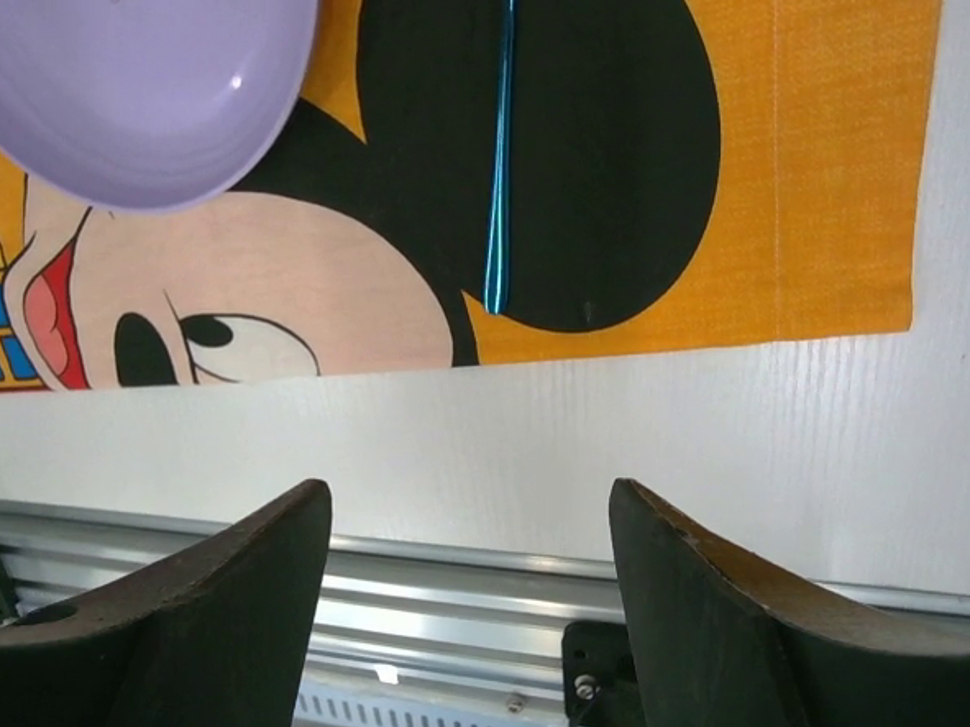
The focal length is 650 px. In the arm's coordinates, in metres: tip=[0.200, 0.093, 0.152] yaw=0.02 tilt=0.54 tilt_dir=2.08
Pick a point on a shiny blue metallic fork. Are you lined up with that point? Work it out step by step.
Shiny blue metallic fork: pixel (496, 274)
Spot straight below the gripper: (562, 321)
Error right in the picture ≈ -0.030 m
Error up in the picture ≈ 0.019 m
Picture right, in the arm's axes = (cos(yaw), sin(yaw)) = (cos(0.02), sin(0.02)) = (1.000, 0.020)
Picture up, in the arm's axes = (-sin(yaw), cos(yaw)) = (-0.020, 1.000)
Move = error right * picture right + error up * picture up = -0.030 * (1.000, 0.020) + 0.019 * (-0.020, 1.000) = (-0.030, 0.018) m
Goal = tip + move = (0.200, 0.093) + (-0.030, 0.018) = (0.170, 0.111) m
Distance to move = sqrt((-0.030)^2 + 0.018^2) = 0.035 m
Lined up (within 0.02 m)? 0.035 >= 0.02, so no
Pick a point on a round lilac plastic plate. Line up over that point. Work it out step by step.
Round lilac plastic plate: pixel (140, 105)
Spot straight below the gripper: (562, 321)
Error right in the picture ≈ -0.193 m
Error up in the picture ≈ 0.085 m
Picture right, in the arm's axes = (cos(yaw), sin(yaw)) = (cos(0.02), sin(0.02)) = (1.000, 0.020)
Picture up, in the arm's axes = (-sin(yaw), cos(yaw)) = (-0.020, 1.000)
Move = error right * picture right + error up * picture up = -0.193 * (1.000, 0.020) + 0.085 * (-0.020, 1.000) = (-0.195, 0.081) m
Goal = tip + move = (0.200, 0.093) + (-0.195, 0.081) = (0.005, 0.174) m
Distance to move = sqrt((-0.195)^2 + 0.081^2) = 0.211 m
Lined up to begin with (within 0.02 m)? 0.211 >= 0.02, so no
